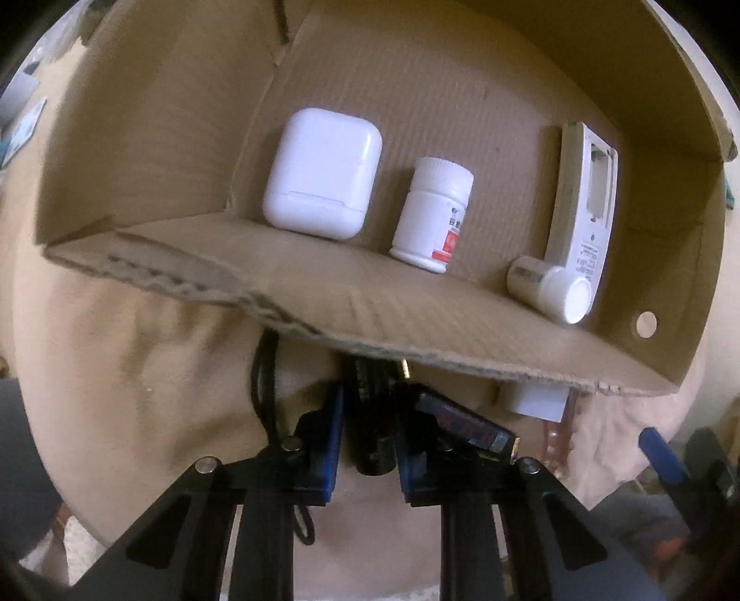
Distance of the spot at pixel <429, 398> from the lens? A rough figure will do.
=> About 5 inches.
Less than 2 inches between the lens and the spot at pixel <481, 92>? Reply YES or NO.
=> NO.
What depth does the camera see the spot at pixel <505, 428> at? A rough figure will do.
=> About 6 inches.
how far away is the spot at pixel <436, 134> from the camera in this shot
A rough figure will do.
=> About 5 inches.
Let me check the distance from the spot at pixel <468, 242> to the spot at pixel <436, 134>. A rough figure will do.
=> About 2 inches.
